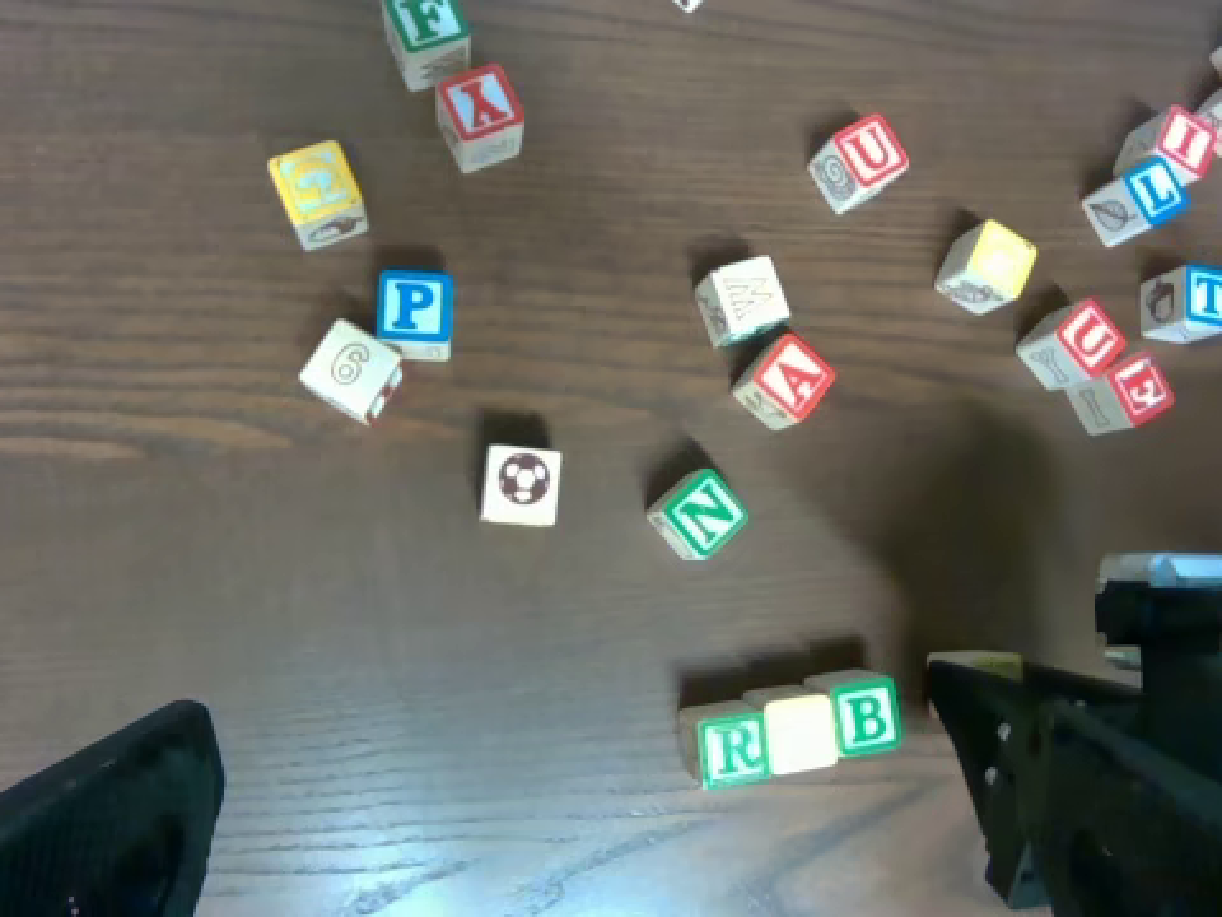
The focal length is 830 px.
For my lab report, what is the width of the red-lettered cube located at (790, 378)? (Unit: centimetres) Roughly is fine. 3 cm
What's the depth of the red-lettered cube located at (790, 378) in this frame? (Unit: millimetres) 367 mm
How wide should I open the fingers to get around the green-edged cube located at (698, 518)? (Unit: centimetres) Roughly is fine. 3 cm
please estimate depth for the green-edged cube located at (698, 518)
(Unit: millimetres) 353 mm
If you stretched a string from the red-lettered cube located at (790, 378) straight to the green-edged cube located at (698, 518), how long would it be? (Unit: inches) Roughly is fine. 3 in
